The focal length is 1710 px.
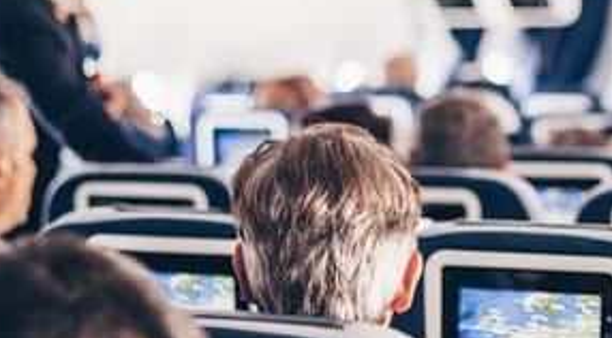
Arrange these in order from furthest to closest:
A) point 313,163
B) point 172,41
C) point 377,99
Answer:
point 172,41
point 377,99
point 313,163

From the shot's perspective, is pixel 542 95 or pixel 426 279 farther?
pixel 542 95

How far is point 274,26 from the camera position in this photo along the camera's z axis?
14.1 metres

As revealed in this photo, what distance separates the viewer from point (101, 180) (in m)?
4.26

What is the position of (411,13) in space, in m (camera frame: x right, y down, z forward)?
(1.04, -1.53, 16.85)

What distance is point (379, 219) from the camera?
2.16m

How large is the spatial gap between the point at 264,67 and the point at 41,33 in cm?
970

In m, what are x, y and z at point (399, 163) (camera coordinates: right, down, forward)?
(0.12, -0.01, 2.22)

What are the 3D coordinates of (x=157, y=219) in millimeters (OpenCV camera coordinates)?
(-266, 90, 3103)

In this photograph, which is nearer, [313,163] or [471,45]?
[313,163]

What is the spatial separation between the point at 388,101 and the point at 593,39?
899 centimetres

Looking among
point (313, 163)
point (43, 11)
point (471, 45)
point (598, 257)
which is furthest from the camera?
point (471, 45)

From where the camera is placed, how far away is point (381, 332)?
5.56 feet

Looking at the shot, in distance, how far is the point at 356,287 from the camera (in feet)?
7.02

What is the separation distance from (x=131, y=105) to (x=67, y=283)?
4327mm

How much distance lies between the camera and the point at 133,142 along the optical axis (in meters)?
4.58

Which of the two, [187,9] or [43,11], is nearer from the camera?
[43,11]

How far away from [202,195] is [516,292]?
145 centimetres

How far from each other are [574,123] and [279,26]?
6810 mm

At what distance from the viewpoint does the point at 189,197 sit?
13.8ft

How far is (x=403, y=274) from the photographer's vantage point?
7.20ft

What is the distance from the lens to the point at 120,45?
11731mm

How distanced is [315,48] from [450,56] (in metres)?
3.06
